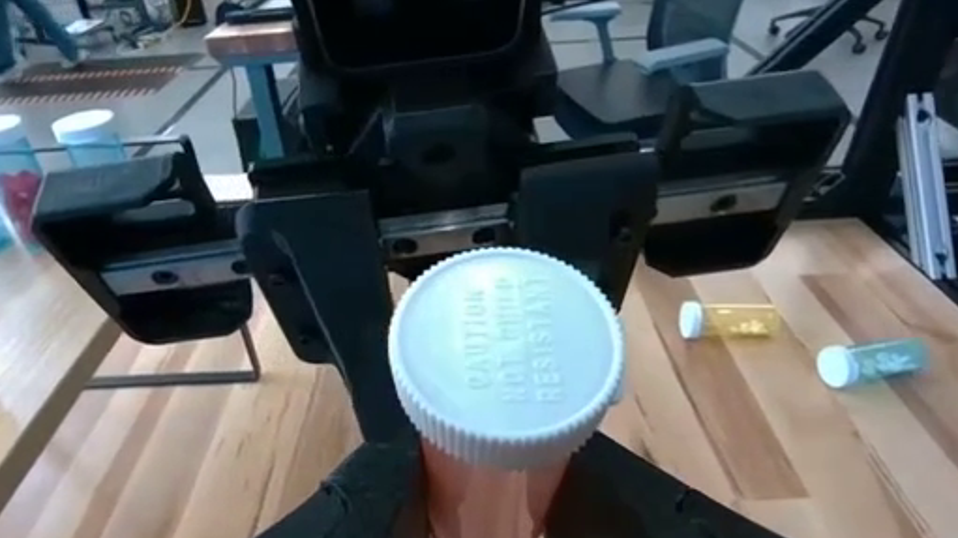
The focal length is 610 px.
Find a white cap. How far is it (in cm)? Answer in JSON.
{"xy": [503, 328], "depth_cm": 6.9}
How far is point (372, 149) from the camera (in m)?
0.15
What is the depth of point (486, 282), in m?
0.07
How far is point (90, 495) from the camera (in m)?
0.36
